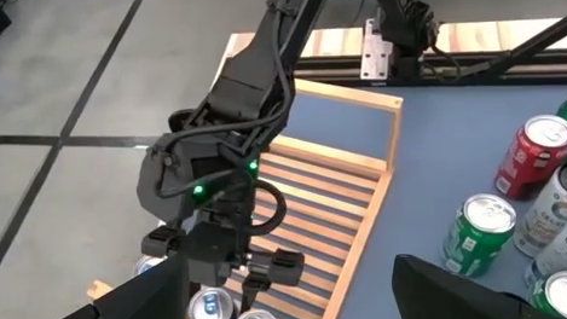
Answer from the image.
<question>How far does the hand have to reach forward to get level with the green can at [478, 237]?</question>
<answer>12.7 in</answer>
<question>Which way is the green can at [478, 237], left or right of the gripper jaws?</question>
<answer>right</answer>
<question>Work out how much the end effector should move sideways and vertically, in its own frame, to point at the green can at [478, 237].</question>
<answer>9.9 in right / 5.4 in down</answer>
